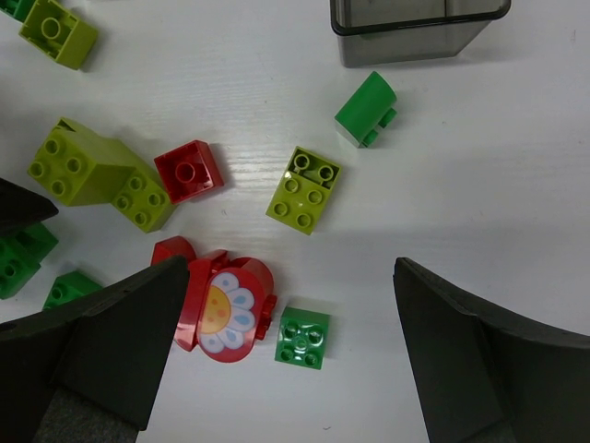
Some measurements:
Name the object, the small green brick at [304, 328] or the red square, that is closer to the gripper's fingertips. the small green brick
Which way in the frame, right or left, does the grey bin at [378, 31] need to be nudged to align with the gripper? left
Against the small green brick at [304, 328], is the grey bin at [378, 31] down or up in the picture? up
